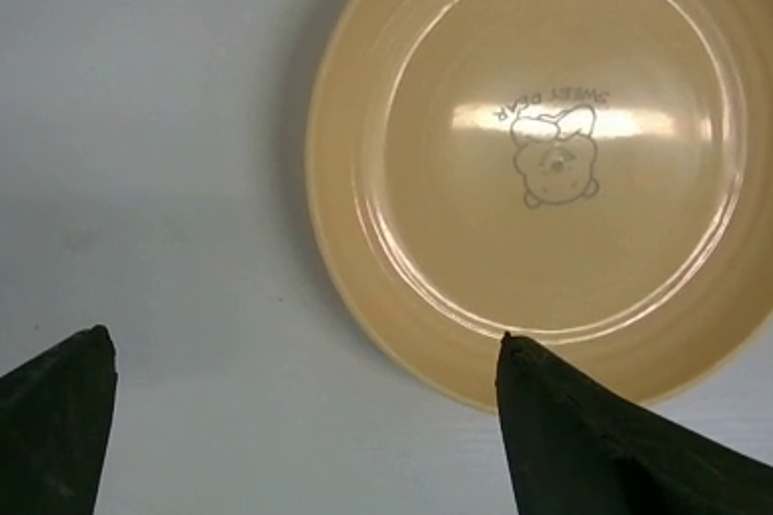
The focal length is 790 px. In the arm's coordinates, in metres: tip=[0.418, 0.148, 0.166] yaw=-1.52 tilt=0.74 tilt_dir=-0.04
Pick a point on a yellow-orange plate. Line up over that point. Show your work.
Yellow-orange plate: at (575, 119)
Going straight down, the gripper lands at: (294, 253)
Offset right in the picture ≈ 0.107 m
Offset up in the picture ≈ 0.049 m
Picture right, in the arm's axes = (cos(yaw), sin(yaw)) = (cos(-1.52), sin(-1.52)) = (0.051, -0.999)
Picture up, in the arm's axes = (-sin(yaw), cos(yaw)) = (0.999, 0.051)
Move = offset right · picture right + offset up · picture up = 0.107 · (0.051, -0.999) + 0.049 · (0.999, 0.051) = (0.054, -0.104) m
New position = tip + move = (0.418, 0.148) + (0.054, -0.104) = (0.472, 0.044) m
Length of the move = √(0.054² + (-0.104)²) = 0.117 m
Lined up already (within 0.02 m)? 0.117 ≥ 0.02, so no
